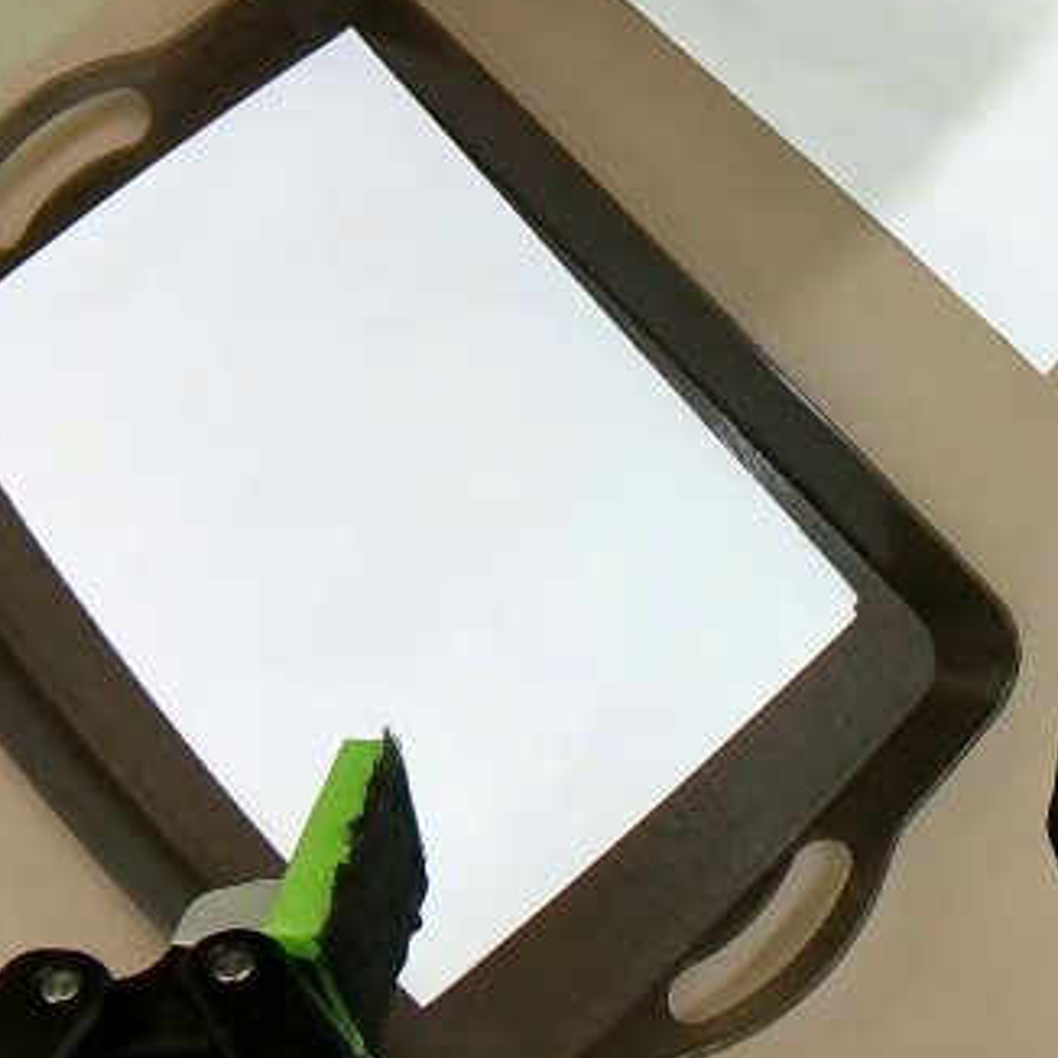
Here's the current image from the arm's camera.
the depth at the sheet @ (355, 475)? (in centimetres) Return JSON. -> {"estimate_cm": 40.1}
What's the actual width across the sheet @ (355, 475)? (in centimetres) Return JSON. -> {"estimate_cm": 21.3}
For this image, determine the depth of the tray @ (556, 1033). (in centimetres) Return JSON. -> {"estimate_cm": 37.3}
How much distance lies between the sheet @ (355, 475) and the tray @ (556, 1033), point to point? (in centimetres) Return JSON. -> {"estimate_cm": 21.2}
